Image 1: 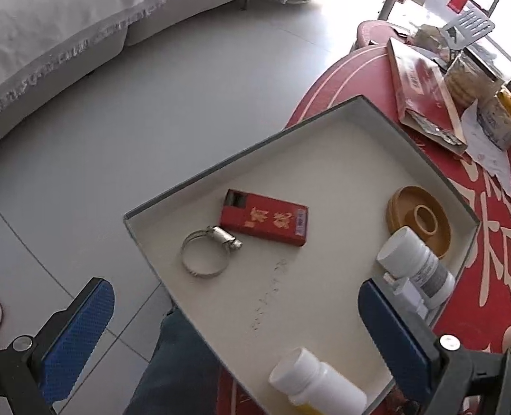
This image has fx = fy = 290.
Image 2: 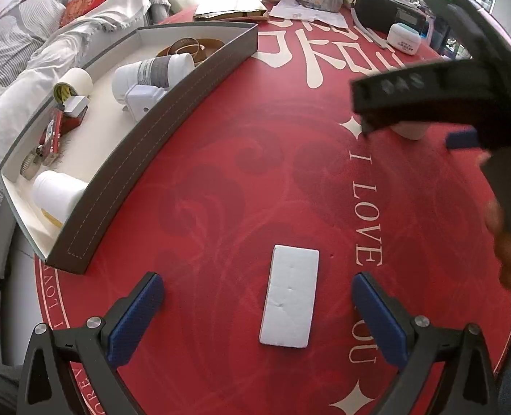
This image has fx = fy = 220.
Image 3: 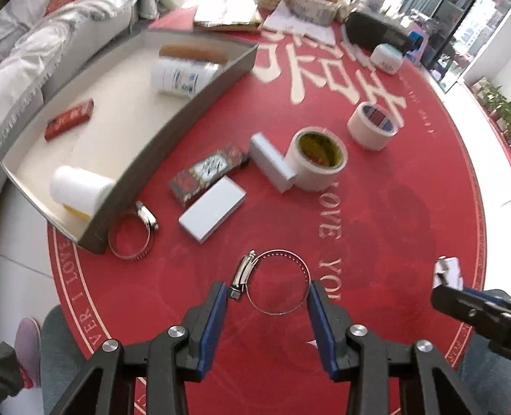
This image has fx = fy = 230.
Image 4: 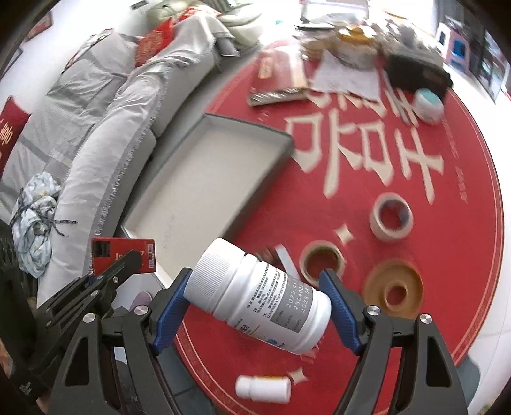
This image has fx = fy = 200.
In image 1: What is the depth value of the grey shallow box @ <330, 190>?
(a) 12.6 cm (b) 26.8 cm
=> b
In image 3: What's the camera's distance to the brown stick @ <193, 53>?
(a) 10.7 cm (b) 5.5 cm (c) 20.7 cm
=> c
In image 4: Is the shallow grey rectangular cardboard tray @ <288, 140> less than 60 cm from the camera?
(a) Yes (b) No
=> a
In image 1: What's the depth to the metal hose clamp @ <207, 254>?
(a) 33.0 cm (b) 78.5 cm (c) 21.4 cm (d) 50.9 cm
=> c
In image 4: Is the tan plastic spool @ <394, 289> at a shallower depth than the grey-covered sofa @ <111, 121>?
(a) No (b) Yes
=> b
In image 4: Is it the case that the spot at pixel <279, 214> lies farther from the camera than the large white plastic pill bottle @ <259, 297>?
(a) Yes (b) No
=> a
